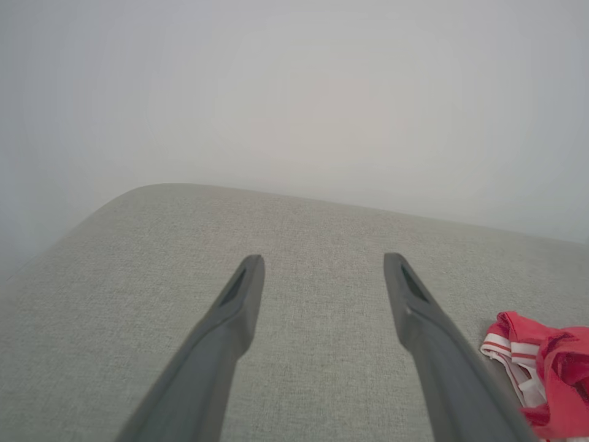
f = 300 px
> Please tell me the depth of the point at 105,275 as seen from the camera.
30.6 cm
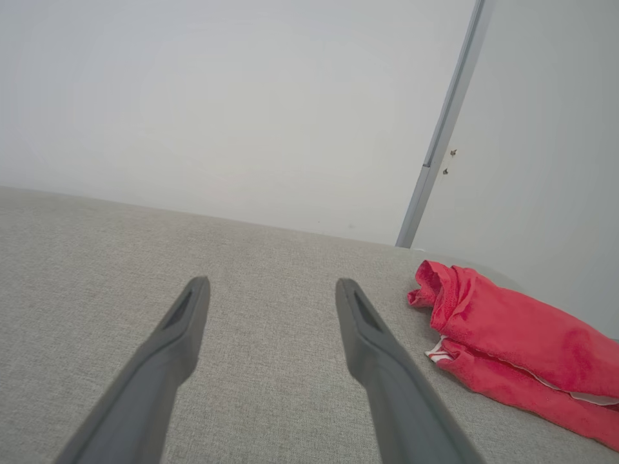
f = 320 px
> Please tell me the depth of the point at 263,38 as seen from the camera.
52.1 cm
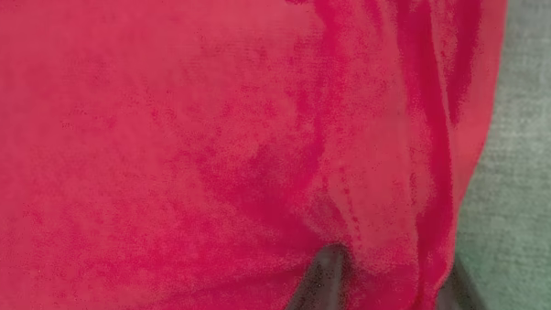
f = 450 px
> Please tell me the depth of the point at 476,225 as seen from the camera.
8.4 cm
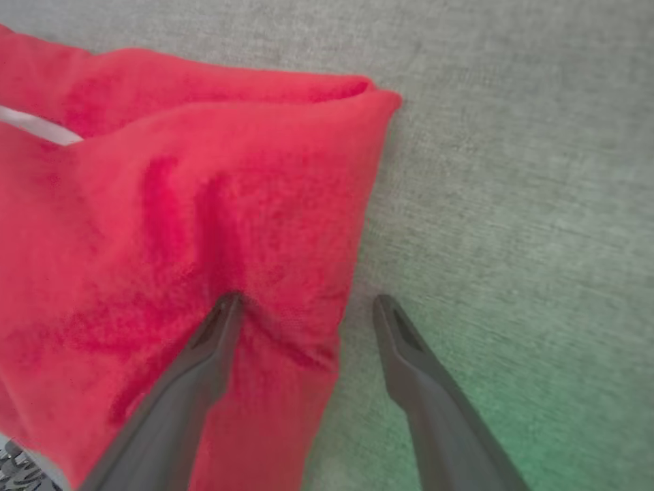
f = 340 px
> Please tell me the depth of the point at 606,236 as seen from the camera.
8.6 cm
